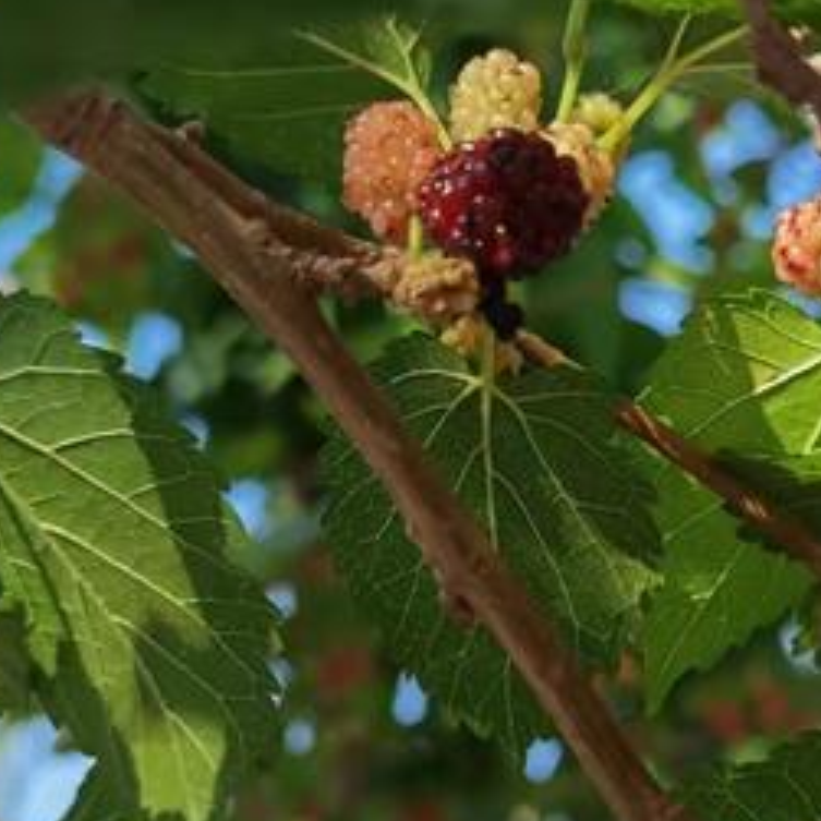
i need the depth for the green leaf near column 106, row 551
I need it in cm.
roughly 37.5 centimetres
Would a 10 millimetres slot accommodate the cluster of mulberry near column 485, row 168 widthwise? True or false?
false
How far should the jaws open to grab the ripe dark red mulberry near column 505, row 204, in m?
roughly 0.014 metres
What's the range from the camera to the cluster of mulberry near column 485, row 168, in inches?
roughly 13.2 inches
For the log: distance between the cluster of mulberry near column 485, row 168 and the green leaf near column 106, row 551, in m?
roughly 0.069 metres
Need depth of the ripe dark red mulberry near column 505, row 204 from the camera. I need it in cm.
roughly 33.2 centimetres
